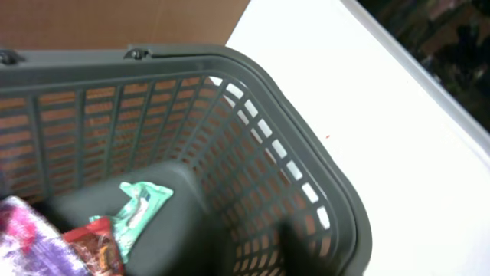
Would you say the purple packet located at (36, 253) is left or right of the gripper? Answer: left
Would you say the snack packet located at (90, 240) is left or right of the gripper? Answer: left
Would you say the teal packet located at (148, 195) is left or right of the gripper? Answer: left
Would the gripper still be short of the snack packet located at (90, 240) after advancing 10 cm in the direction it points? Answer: Yes.
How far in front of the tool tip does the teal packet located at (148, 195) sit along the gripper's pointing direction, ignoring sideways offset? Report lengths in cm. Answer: 25.3
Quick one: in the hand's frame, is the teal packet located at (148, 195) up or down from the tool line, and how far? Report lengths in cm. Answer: down: 19.1
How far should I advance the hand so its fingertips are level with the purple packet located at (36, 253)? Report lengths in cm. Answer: 11.3
